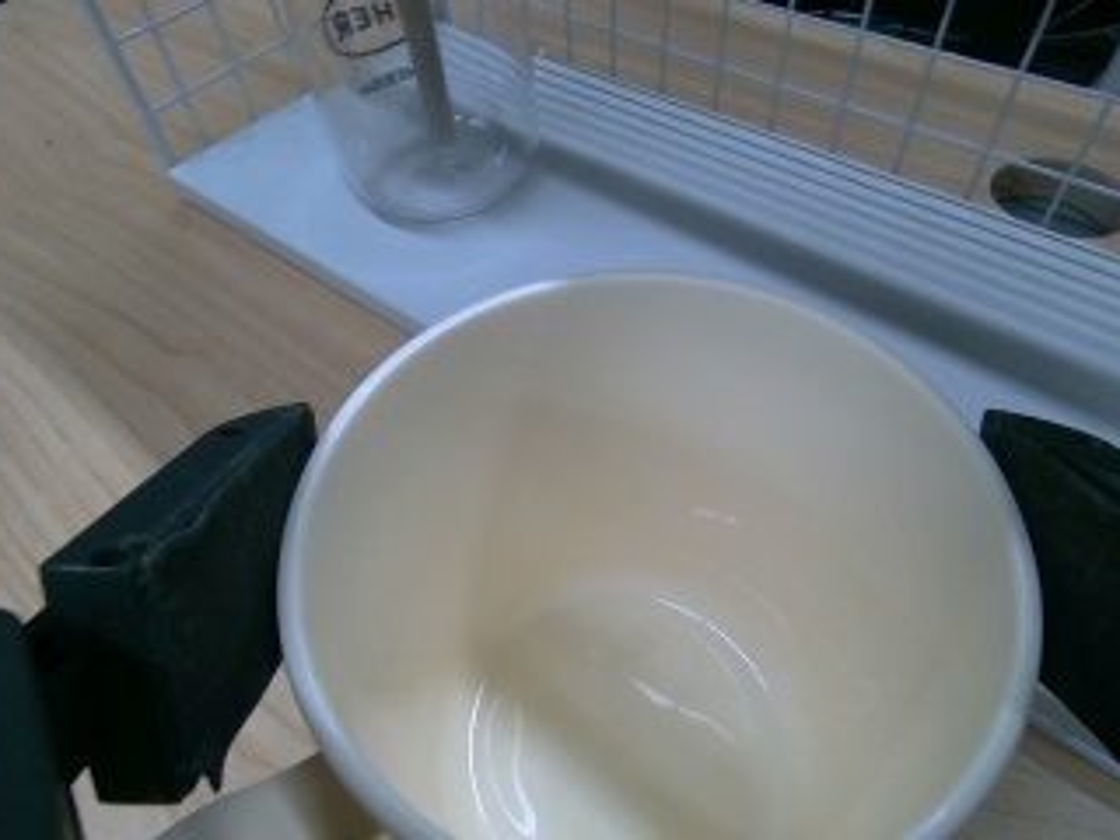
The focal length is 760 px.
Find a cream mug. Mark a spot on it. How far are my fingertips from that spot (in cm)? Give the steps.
Where the fingertips would meet: at (640, 464), depth ≈ 11.2 cm
Cream mug: at (659, 596), depth ≈ 14.5 cm
Forward = object depth - fingertip depth = 14.5 - 11.2 = 3.3 cm
Right of the fingertips ≈ 0.6 cm
Down from the fingertips ≈ 2.7 cm
Distance = sqrt(forward^2 + right^2 + down^2) = sqrt(3.3^2 + 0.6^2 + 2.7^2) = 4.3 cm
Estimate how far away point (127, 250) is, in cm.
29.1
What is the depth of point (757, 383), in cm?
11.3
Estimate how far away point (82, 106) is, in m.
0.363
